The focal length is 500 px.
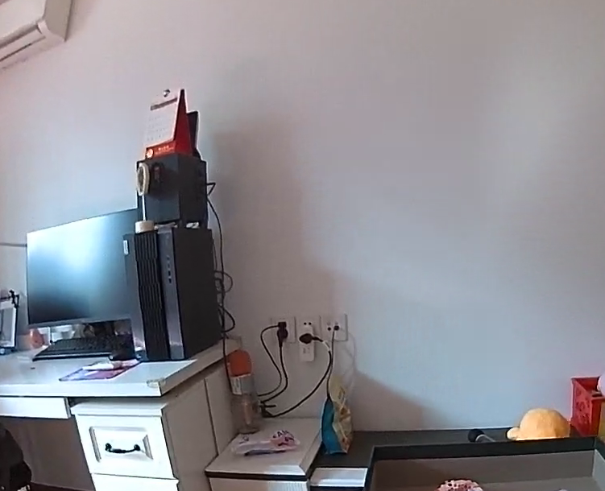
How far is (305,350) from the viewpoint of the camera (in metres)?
1.557

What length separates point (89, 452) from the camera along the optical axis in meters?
1.167

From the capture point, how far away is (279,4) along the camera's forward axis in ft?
5.397

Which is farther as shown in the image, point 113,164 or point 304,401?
point 113,164

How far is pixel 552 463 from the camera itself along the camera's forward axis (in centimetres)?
48.5

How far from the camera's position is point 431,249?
149.1cm

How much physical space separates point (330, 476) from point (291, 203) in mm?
845

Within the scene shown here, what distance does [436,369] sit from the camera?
4.839 ft

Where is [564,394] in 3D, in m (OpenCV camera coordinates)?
(0.830, 0.459, 1.370)

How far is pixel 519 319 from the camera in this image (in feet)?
4.649

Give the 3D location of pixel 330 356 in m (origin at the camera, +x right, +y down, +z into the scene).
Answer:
(0.087, 0.349, 1.545)

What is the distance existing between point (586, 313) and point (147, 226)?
1344mm

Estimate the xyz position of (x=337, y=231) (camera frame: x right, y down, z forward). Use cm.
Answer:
(11.0, -4.4, 156.3)

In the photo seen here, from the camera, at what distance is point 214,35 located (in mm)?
1701

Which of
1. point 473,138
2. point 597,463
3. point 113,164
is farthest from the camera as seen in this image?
point 113,164

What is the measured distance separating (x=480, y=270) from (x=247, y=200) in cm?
77.8

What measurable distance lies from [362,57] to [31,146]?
1403 mm

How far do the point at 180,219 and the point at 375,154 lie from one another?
2.039 feet

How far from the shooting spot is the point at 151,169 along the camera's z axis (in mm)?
1404

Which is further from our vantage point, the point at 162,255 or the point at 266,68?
the point at 266,68

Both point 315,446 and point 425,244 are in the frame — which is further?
point 425,244

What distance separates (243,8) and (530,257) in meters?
1.328

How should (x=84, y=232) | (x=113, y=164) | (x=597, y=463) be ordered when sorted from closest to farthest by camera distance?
(x=597, y=463) → (x=84, y=232) → (x=113, y=164)
